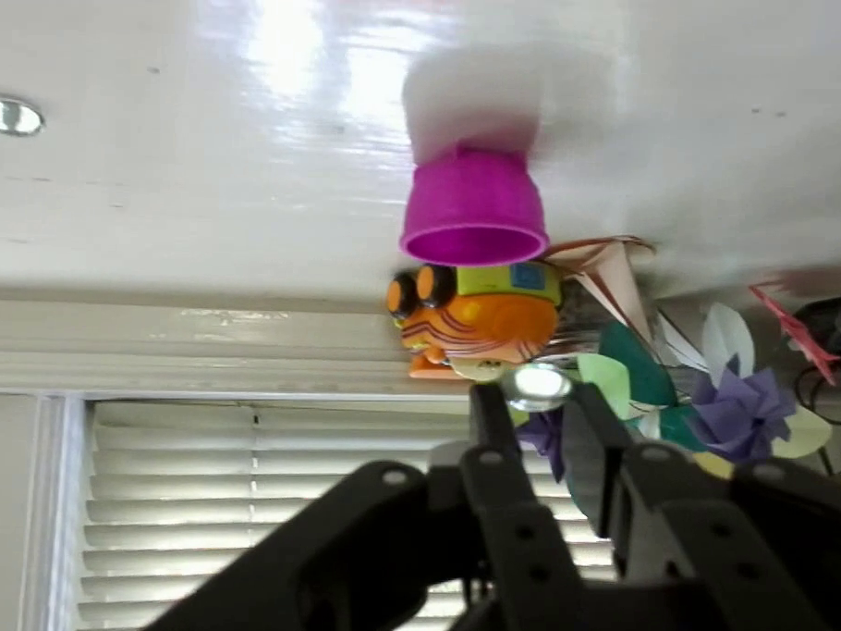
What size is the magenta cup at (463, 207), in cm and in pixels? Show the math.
Real size ≈ 5.1 cm
Edge pixels: (407, 207), (542, 207)
Apparent size = 542 − 407 = 135 px
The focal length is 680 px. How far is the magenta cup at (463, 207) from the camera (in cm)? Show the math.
Distance = focal length × real size ÷ apparent size = 680 × 5.1 ÷ 135 = 25.7 cm
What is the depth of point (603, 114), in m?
0.230
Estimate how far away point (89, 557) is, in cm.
53.3
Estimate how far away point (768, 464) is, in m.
0.122
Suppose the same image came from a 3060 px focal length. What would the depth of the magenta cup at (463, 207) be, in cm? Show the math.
Distance = focal length × real size ÷ apparent size = 3060 × 5.1 ÷ 135 = 115.6 cm
